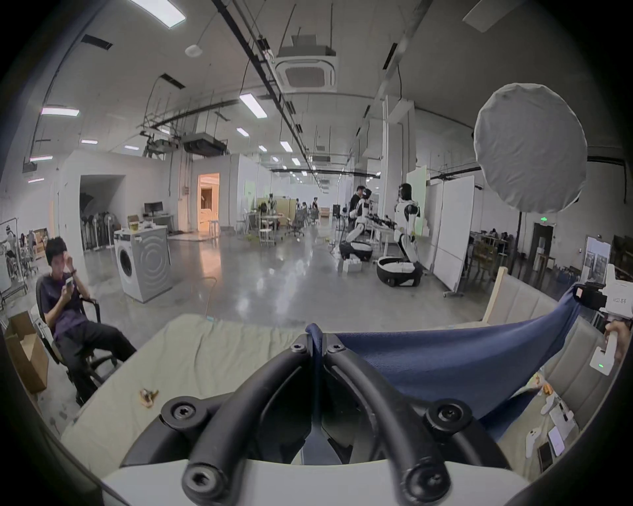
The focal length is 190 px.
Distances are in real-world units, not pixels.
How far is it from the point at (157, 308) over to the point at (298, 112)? approximately 7.07 meters
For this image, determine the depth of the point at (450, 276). approximately 2.42 meters
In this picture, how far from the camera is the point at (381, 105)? approximately 4.62 meters
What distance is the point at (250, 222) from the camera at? approximately 6.17 meters
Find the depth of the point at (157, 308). approximately 1.53 meters
